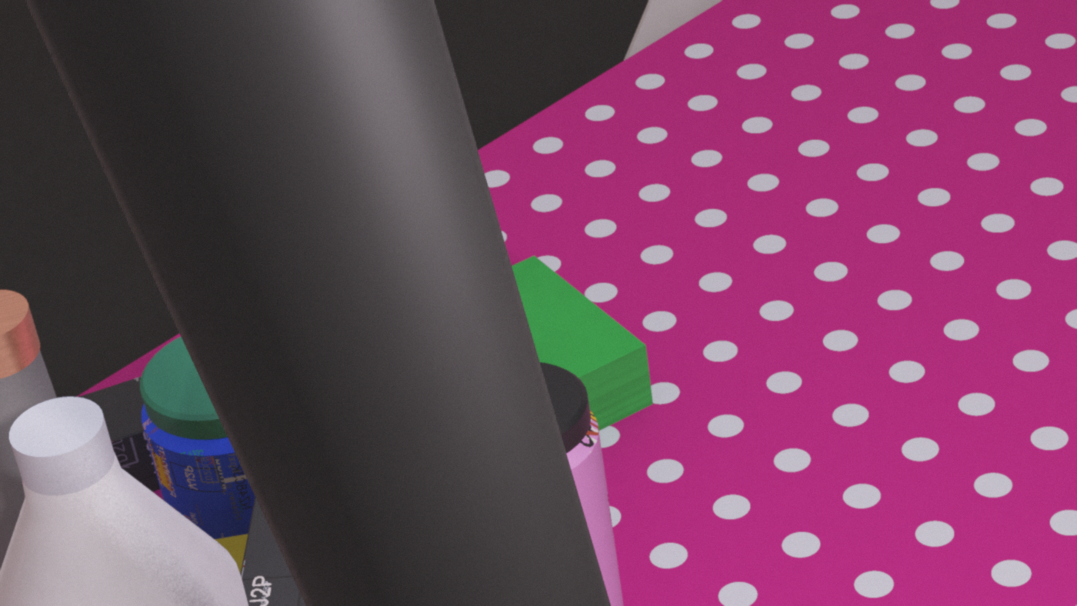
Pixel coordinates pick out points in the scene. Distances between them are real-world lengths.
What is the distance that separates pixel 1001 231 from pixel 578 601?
793 millimetres

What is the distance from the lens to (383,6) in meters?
0.441

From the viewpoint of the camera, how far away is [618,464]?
1.221m

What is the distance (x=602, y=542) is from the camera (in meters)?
1.080

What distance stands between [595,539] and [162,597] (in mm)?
314

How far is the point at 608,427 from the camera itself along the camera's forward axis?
1246 mm

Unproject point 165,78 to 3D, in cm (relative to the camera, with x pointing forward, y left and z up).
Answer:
(42.9, 6.5, 3.9)

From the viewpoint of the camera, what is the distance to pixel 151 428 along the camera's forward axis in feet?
3.785

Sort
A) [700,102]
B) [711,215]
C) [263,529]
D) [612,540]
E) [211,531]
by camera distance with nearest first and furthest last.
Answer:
[263,529], [612,540], [211,531], [711,215], [700,102]

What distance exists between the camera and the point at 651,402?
125.5 centimetres

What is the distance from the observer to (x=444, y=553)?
21.40 inches

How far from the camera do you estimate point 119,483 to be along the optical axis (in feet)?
2.596

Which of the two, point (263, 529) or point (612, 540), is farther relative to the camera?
point (612, 540)

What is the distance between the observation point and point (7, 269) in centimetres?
307.5

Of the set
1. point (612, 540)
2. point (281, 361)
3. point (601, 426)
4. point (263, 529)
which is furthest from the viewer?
point (601, 426)

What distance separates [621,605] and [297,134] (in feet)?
2.285

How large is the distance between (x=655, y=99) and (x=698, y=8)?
97.6cm

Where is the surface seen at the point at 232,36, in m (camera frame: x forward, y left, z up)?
(0.423, 0.052, 0.045)

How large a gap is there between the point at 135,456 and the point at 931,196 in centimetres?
46.3

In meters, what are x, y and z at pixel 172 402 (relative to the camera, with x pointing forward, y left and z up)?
(1.139, 0.168, -0.046)

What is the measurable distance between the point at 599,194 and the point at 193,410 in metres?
0.364

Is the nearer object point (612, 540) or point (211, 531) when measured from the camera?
point (612, 540)

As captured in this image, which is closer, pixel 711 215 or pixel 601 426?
pixel 601 426
